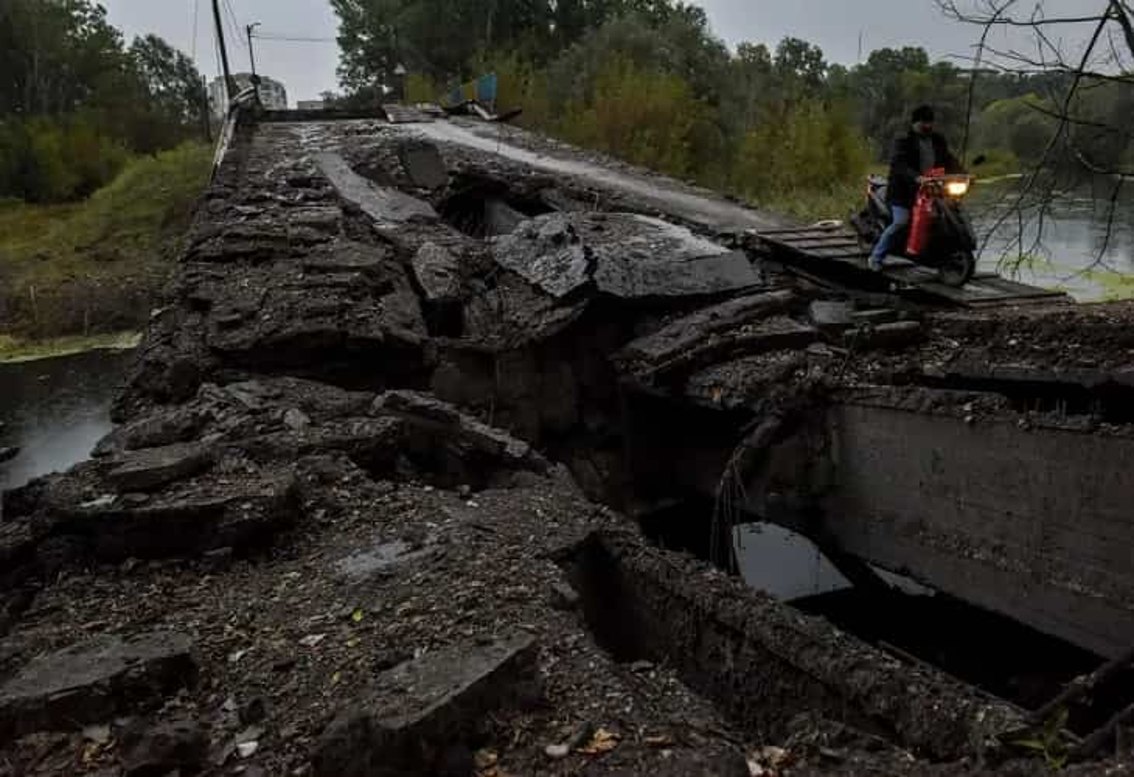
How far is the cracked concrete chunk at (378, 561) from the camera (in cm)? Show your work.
Opposite edges: (335, 572), (434, 547)
True span ≈ 38.7 cm
Span in pixels = √((434 - 335)² + (572 - 547)²) = 102 px
Focal length ≈ 850 px
Depth = focal length × true span / span in pixels = 850 × 38.7 / 102 = 322.5 cm
